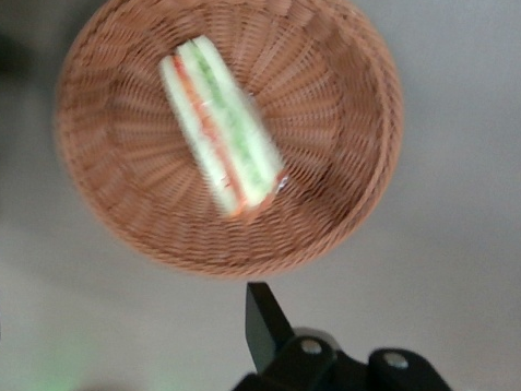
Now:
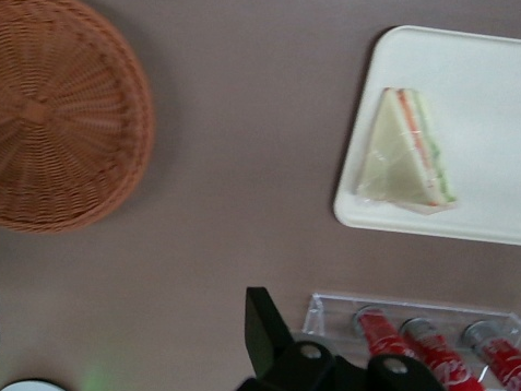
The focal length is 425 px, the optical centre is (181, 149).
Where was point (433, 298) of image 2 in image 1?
out of view
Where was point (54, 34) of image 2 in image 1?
[282, 34]
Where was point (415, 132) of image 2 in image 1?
out of view
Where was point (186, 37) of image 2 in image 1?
[453, 77]
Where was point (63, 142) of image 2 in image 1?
hidden
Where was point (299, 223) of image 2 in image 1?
[488, 320]
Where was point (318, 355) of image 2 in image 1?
on the gripper
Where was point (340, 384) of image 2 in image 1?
on the gripper
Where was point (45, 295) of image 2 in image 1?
[152, 320]
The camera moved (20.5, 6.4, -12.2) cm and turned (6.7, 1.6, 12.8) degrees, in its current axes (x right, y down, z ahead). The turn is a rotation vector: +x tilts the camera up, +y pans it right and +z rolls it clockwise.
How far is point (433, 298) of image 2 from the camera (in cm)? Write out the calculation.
Match in image 1: out of view, so can't triangulate
Depth by eye: about 61.2 cm
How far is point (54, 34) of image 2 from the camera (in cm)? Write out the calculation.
Match in image 1: (282, 34)
Lens distortion: small
Corrected for the turn = (282, 34) rotated by (-6.7, -1.6, -12.8) degrees = (246, 69)
Parallax in x = 246 - 54 = 192 px
Pixels from centre = 246 - 181 = 65 px
Depth = (focal length * move right - pixels from centre * move ahead) / parallax = (425 * 20.5 - 65 * (-12.2)) / 192 = (8712.5 - (-793)) / 192 = 9505.5 / 192 = 49.5 cm
